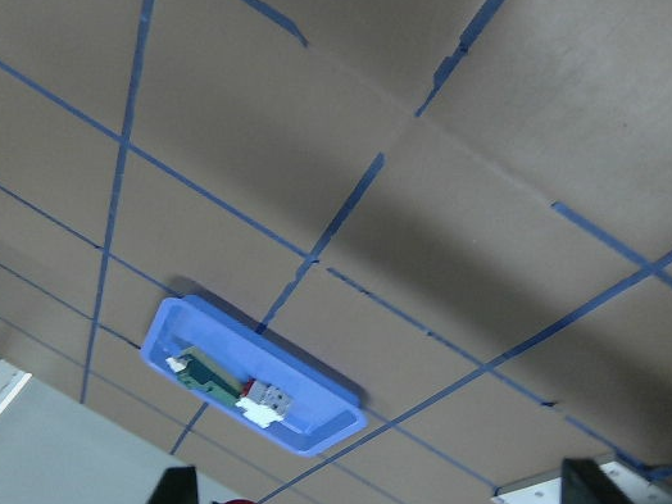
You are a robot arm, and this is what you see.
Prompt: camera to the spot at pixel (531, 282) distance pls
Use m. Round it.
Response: The camera is 0.57 meters from the spot at pixel (531, 282).

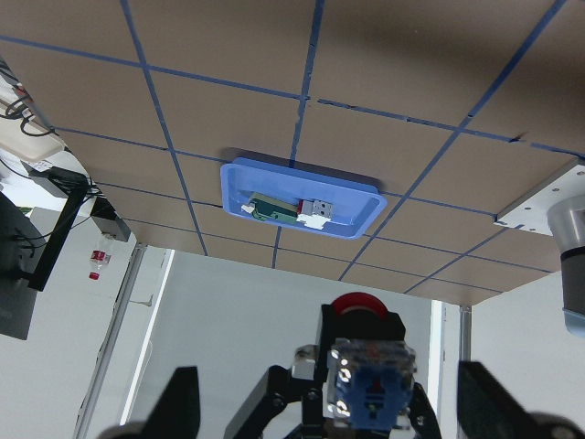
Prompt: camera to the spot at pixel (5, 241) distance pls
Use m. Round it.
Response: The camera is 1.12 meters from the spot at pixel (5, 241).

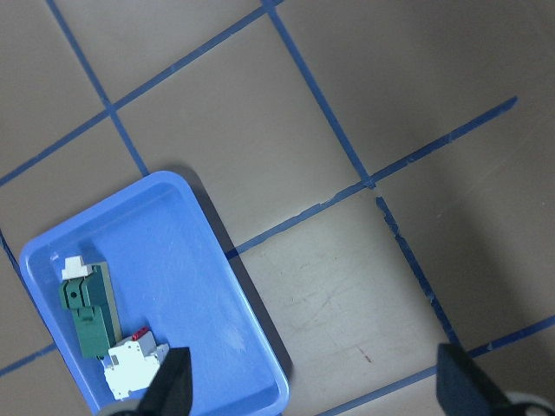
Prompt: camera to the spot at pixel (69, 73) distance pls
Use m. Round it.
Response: The camera is 0.52 meters from the spot at pixel (69, 73).

